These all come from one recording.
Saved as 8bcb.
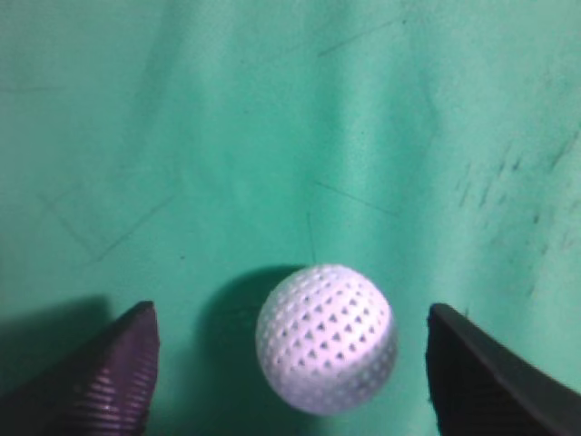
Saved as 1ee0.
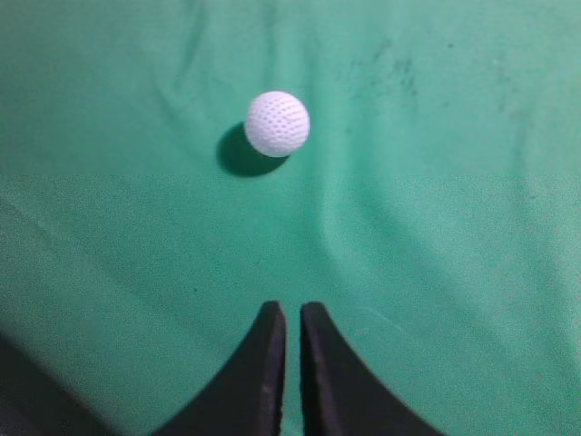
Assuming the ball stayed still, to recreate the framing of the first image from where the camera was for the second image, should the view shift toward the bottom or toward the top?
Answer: toward the top
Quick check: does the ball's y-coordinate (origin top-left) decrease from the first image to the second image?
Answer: yes
